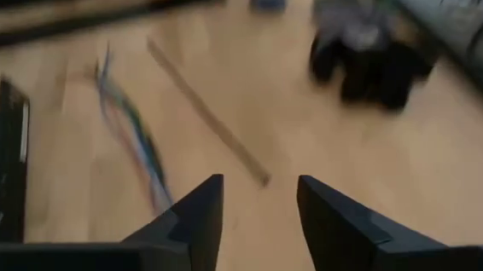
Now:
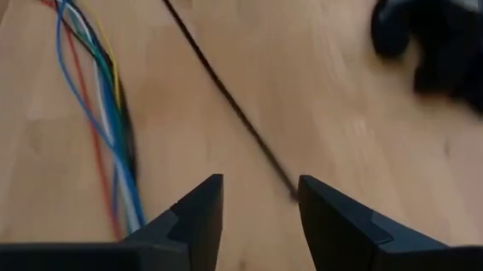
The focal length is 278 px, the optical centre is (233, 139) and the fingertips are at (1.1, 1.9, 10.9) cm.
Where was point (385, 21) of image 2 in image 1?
[318, 57]
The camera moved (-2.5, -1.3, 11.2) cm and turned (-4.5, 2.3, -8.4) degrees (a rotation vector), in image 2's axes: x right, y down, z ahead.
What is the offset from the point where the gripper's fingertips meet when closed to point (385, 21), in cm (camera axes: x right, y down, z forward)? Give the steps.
Match in image 1: (318, 57)
Lens distortion: small
With the camera's turn undone = (318, 57) rotated by (4.5, -2.3, 8.4) degrees = (321, 47)
Shift in x = 321 - 385 = -64 px
Pixels from centre = 321 - 233 = 88 px
Depth = (focal length * move right - pixels from centre * move ahead) / shift = (278 * (-2.5) - 88 * 11.2) / (-64) = (-695 - 985.6) / (-64) = -1680.6 / (-64) = 26.3 cm
Right of the camera ~ 14.6 cm
Down from the camera ~ -11.3 cm
Offset = (right, down, depth) - fingertips = (14.6, -11.3, 26.3) - (1.1, 1.9, 10.9) = (13.5, -13.2, 15.4) cm
Between the fingers? no
